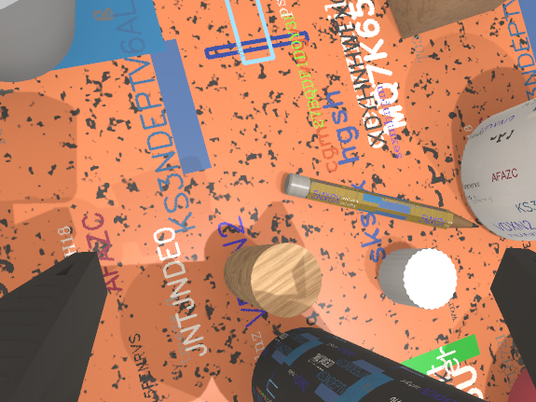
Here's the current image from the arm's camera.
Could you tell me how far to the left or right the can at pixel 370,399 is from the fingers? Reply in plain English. The left/right gap between the gripper fingers and the can at pixel 370,399 measures 21 mm to the right.
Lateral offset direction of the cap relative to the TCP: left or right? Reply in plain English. To bring the tool in line with the cap, nudge it right.
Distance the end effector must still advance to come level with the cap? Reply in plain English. The forward distance from the fingertips along the gripper's pointing direction to the cap is 83 mm.
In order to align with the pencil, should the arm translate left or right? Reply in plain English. To center on the pencil, the arm must translate right.
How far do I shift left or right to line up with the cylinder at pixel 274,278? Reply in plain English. The TCP must translate sideways to align with the cylinder at pixel 274,278, by 4 mm to the left.
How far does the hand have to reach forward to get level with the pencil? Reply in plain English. Measured along the approach axis, the fingertips are short of the pencil by 115 mm.
